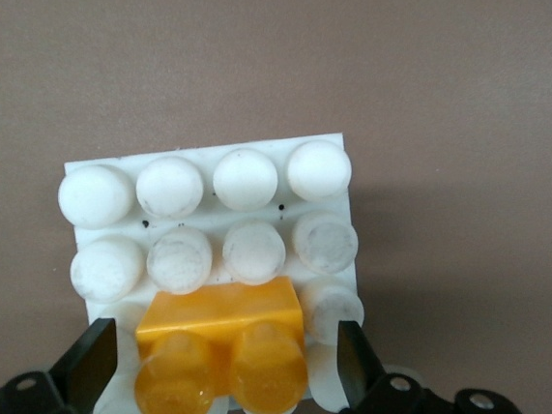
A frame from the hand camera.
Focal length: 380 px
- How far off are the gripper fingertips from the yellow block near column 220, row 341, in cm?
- 2.2 centimeters away.
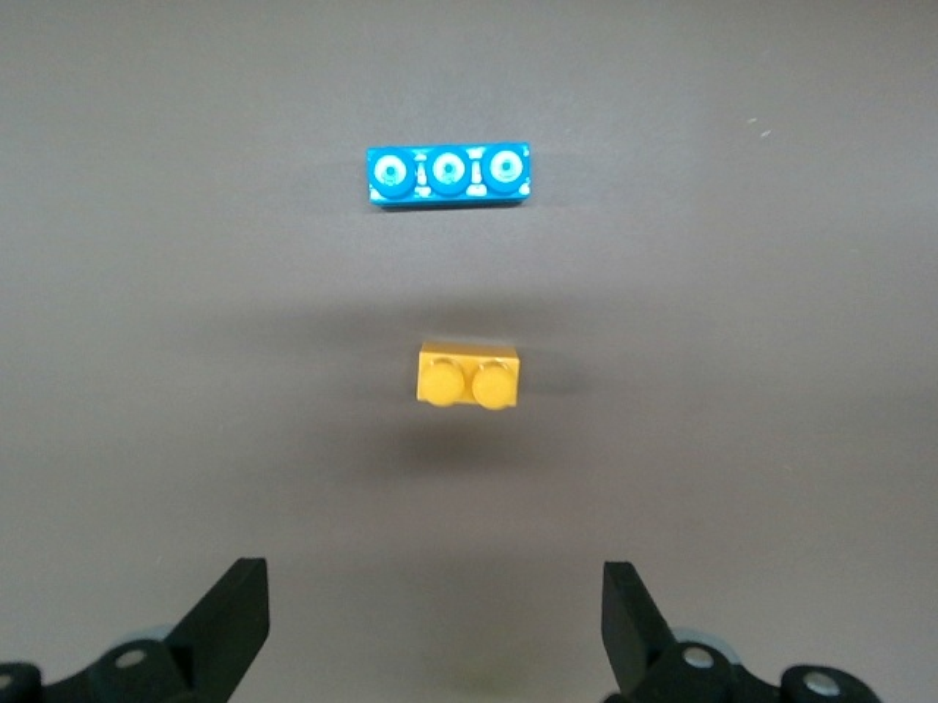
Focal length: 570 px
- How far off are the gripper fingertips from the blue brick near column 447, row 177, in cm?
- 21.7 centimeters away.
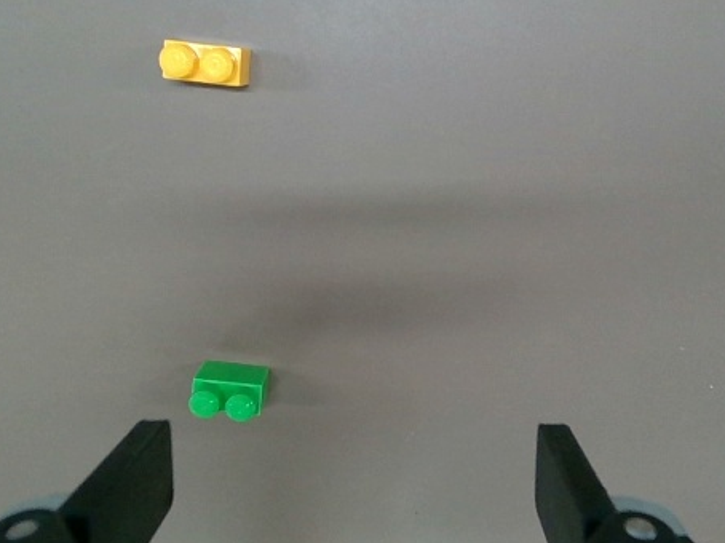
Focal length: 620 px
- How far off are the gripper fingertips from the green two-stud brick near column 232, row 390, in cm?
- 42.6 centimeters away.
